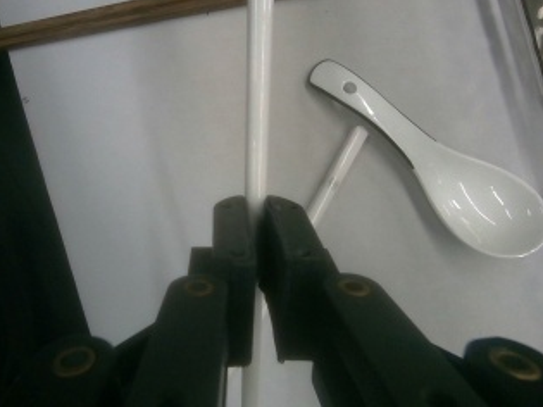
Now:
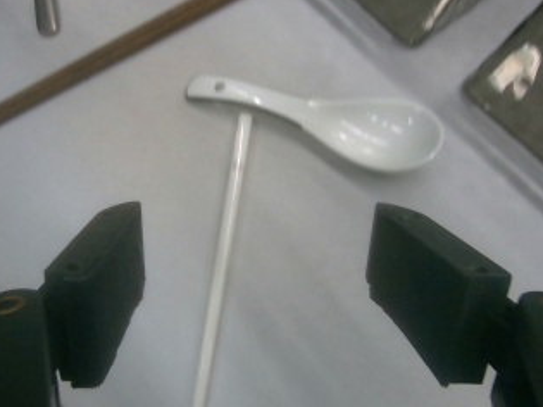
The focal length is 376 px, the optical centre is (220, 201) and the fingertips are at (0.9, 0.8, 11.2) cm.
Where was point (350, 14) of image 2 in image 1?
[516, 46]
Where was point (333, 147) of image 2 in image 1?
[433, 202]
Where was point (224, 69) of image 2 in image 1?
[358, 63]
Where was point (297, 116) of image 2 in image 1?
[414, 155]
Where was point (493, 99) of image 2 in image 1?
out of view
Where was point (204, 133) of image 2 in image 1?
[310, 129]
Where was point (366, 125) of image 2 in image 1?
[478, 196]
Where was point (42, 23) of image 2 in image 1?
out of view
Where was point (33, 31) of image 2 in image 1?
out of view
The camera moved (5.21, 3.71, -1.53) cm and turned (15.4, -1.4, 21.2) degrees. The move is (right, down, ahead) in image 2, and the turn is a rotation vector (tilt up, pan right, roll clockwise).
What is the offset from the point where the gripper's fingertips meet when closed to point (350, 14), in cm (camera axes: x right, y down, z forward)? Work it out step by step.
Match in image 1: (516, 46)
Lens distortion: small
Without the rotation = (516, 46) rotated by (-15.4, 1.4, -21.2) degrees = (447, 64)
Parallax in x = 447 - 350 = 97 px
Pixels from centre = 447 - 220 = 227 px
Depth = (focal length * move right - pixels from centre * move ahead) / parallax = (376 * 5.21 - 227 * (-1.53)) / 97 = (1958.96 - (-347.31)) / 97 = 2306.27 / 97 = 23.8 cm
Right of the camera ~ 8.3 cm
Down from the camera ~ -12.0 cm
From the fingertips = (right, down, depth) - fingertips = (8.3, -12.0, 23.8) - (0.9, 0.8, 11.2) = (7.4, -12.8, 12.6) cm
Between the fingers? no
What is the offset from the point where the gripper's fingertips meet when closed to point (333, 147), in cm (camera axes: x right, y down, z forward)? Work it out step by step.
Match in image 1: (433, 202)
Lens distortion: small
Without the rotation = (433, 202) rotated by (-15.4, 1.4, -21.2) degrees = (451, 221)
Parallax in x = 451 - 333 = 118 px
Pixels from centre = 451 - 220 = 231 px
Depth = (focal length * move right - pixels from centre * move ahead) / parallax = (376 * 5.21 - 231 * (-1.53)) / 118 = (1958.96 - (-353.43)) / 118 = 2312.39 / 118 = 19.6 cm
Right of the camera = (x - centre x) * depth / focal length = (333 - 220) * 19.6 / 376 = 5.9 cm
Down from the camera = (y - centre y) * depth / focal length = (147 - 201) * 19.6 / 376 = -2.8 cm
From the fingertips = (right, down, depth) - fingertips = (5.9, -2.8, 19.6) - (0.9, 0.8, 11.2) = (5.0, -3.6, 8.4) cm
Between the fingers? no
